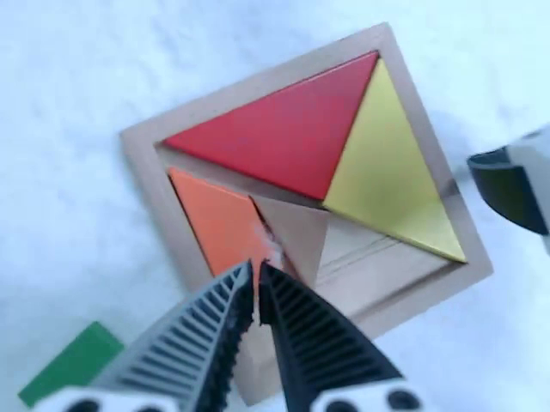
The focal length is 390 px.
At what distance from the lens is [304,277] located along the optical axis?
0.163 metres

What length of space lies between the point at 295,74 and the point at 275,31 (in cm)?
2.3

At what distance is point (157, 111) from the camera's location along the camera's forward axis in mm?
158

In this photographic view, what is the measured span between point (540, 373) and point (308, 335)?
14.9 centimetres

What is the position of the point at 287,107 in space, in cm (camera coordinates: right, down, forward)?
(0.5, -4.1, 15.8)

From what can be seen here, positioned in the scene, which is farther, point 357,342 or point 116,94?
point 116,94

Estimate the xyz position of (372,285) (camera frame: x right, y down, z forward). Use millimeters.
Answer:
(42, 34, 169)

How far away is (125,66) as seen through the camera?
0.157 meters

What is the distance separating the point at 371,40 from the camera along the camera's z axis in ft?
0.538

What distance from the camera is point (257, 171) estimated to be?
15.6 centimetres

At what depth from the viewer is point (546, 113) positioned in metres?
0.183

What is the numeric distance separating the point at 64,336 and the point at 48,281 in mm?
22

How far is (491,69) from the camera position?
0.179 metres

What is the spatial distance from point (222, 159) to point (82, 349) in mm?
88

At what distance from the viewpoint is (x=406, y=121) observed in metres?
0.165

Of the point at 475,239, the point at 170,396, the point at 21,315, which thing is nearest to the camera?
the point at 170,396

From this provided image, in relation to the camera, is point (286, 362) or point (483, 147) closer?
point (286, 362)

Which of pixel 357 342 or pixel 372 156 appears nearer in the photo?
pixel 357 342

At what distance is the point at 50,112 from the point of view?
152 millimetres

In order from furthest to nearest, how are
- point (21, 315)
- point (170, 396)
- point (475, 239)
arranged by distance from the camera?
point (475, 239)
point (21, 315)
point (170, 396)

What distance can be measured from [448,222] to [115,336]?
0.145m

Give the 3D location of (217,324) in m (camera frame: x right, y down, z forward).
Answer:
(-0.014, 0.029, 0.096)

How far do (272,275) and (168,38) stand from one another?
0.108 meters
